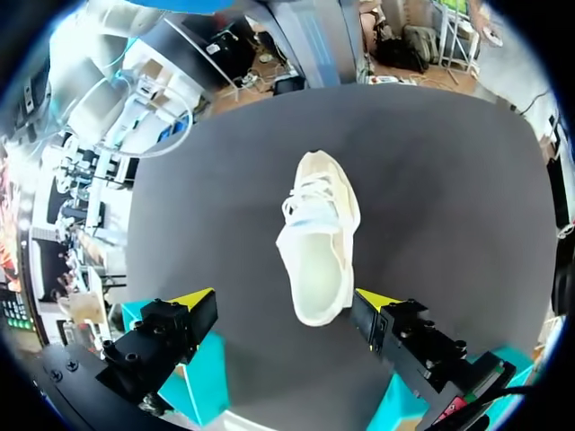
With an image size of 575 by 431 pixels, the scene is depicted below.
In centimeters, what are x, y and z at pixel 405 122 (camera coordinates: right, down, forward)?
(25.7, -20.9, 30.7)

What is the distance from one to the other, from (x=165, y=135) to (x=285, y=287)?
231.2 centimetres

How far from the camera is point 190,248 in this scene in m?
0.475

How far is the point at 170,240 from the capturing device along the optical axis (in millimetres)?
517

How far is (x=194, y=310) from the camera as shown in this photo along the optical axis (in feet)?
0.246

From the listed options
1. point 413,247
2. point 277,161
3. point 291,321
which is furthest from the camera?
point 277,161

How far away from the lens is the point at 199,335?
0.076 metres

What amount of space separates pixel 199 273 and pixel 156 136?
275.2 centimetres

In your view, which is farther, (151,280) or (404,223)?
(151,280)

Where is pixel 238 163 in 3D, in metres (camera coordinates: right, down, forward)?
(-0.116, -0.140, 0.447)

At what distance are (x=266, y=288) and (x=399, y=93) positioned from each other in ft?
1.781

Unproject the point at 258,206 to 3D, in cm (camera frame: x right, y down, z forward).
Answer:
(-5.8, -2.9, 40.7)

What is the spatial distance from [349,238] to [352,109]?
0.298 meters

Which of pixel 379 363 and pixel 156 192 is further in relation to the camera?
pixel 156 192

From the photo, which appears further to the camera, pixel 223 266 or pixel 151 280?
pixel 151 280

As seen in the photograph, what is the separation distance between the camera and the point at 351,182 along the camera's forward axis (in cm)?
33.9

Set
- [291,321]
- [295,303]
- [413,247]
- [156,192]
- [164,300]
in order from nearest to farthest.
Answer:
[295,303] < [413,247] < [291,321] < [164,300] < [156,192]

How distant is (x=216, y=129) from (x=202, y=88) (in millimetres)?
1605

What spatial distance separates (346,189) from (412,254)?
169mm

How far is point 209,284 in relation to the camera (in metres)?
0.432

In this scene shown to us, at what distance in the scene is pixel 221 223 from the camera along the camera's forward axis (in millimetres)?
441

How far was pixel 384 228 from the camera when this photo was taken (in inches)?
12.02

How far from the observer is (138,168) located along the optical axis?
71.0cm
